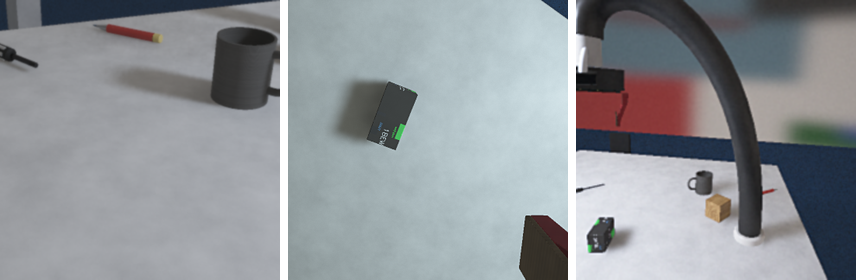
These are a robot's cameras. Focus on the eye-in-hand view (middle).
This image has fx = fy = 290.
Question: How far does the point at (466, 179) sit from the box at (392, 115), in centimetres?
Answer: 17.1 centimetres

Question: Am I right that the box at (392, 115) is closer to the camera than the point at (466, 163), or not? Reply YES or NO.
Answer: YES

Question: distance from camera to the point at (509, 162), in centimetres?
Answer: 46.8 centimetres

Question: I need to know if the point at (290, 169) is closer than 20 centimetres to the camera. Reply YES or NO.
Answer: NO

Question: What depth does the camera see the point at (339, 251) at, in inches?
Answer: 18.8 inches

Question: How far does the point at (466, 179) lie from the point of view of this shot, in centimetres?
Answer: 46.8 centimetres

